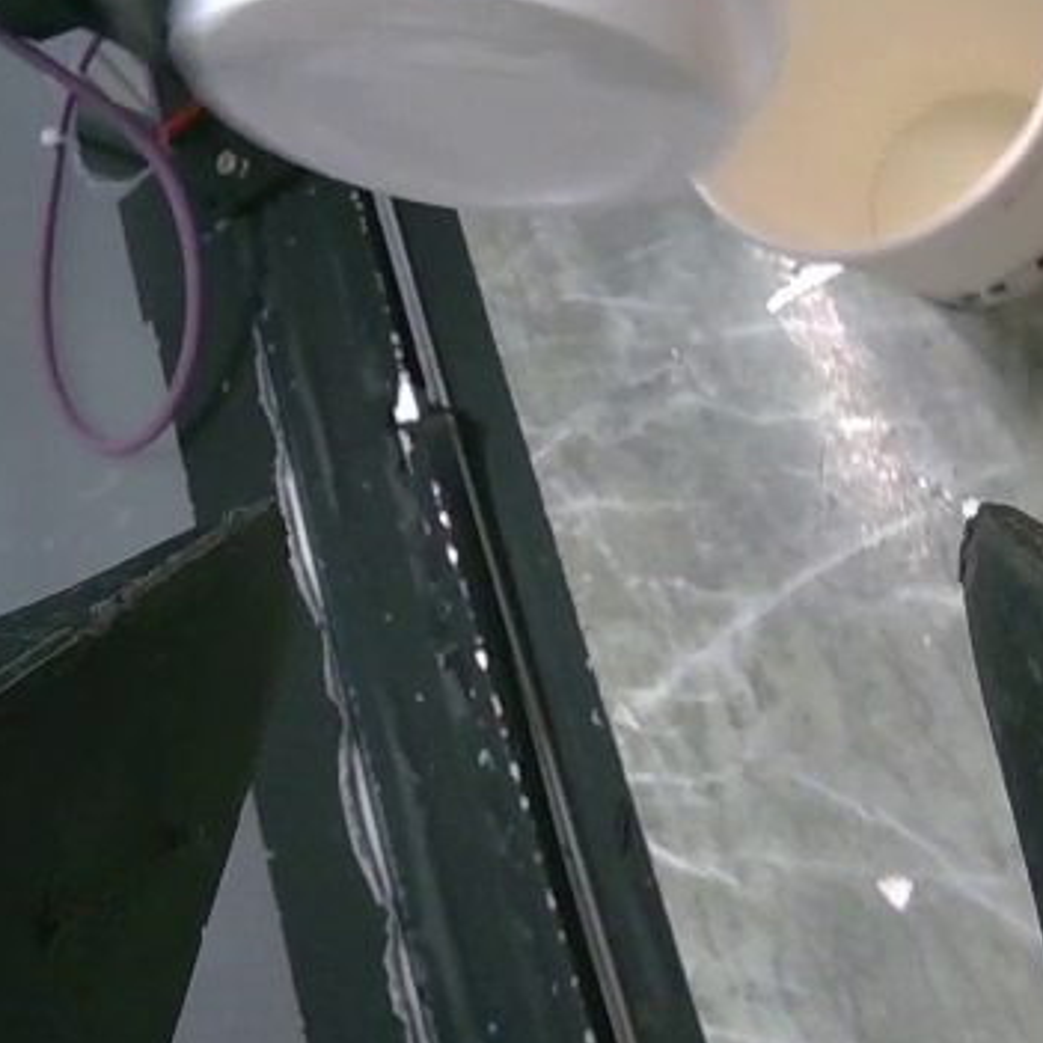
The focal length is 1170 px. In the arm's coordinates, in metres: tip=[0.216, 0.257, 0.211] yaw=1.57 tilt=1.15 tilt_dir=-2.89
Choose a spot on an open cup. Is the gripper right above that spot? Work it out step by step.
Open cup: pixel (916, 96)
Spot straight below the gripper: (1008, 587)
Error right in the image ≈ -0.014 m
Error up in the image ≈ 0.140 m
Image right, in the arm's axes = (cos(yaw), sin(yaw)) = (cos(1.57), sin(1.57)) = (0.001, 1.000)
Image up, in the arm's axes = (-sin(yaw), cos(yaw)) = (-1.000, 0.001)
Move = error right × image right + error up × image up = -0.014 × (0.001, 1.000) + 0.140 × (-1.000, 0.001) = (-0.140, -0.014) m
Target = tip + move = (0.216, 0.257) + (-0.140, -0.014) = (0.076, 0.243) m
Length of the move = √((-0.140)² + (-0.014)²) = 0.141 m
Lined up (within 0.02 m)? 0.141 ≥ 0.02, so no
